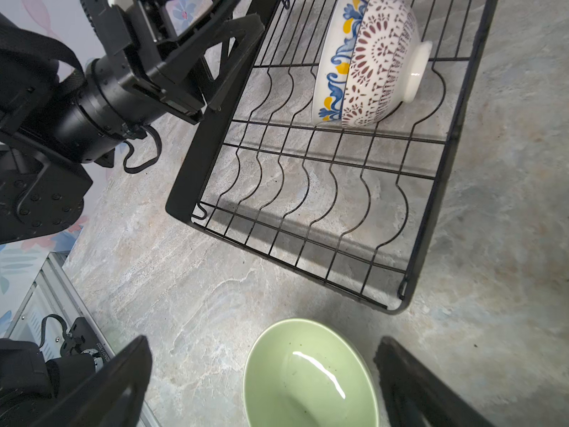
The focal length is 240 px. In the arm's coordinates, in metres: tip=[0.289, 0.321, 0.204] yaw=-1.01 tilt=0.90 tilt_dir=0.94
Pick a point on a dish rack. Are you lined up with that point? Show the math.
Dish rack: pixel (325, 198)
Where the gripper would land if lowered straight down: (343, 324)
Error right in the picture ≈ -0.007 m
Error up in the picture ≈ 0.134 m
Picture right, in the arm's axes = (cos(yaw), sin(yaw)) = (cos(-1.01), sin(-1.01)) = (0.532, -0.847)
Picture up, in the arm's axes = (-sin(yaw), cos(yaw)) = (0.847, 0.532)
Move = error right · picture right + error up · picture up = -0.007 · (0.532, -0.847) + 0.134 · (0.847, 0.532) = (0.110, 0.077) m
Target = tip + move = (0.289, 0.321) + (0.110, 0.077) = (0.399, 0.398) m
Length of the move = √(0.110² + 0.077²) = 0.134 m
Lined up (within 0.02 m)? 0.134 ≥ 0.02, so no
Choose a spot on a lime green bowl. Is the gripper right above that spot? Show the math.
Lime green bowl: pixel (308, 384)
Where the gripper would land if lowered straight down: (343, 324)
Error right in the picture ≈ -0.041 m
Error up in the picture ≈ -0.057 m
Picture right, in the arm's axes = (cos(yaw), sin(yaw)) = (cos(-1.01), sin(-1.01)) = (0.532, -0.847)
Picture up, in the arm's axes = (-sin(yaw), cos(yaw)) = (0.847, 0.532)
Move = error right · picture right + error up · picture up = -0.041 · (0.532, -0.847) + (-0.057) · (0.847, 0.532) = (-0.070, 0.004) m
Target = tip + move = (0.289, 0.321) + (-0.070, 0.004) = (0.219, 0.325) m
Length of the move = √((-0.070)² + 0.004²) = 0.070 m
Lined up (within 0.02 m)? 0.070 ≥ 0.02, so no
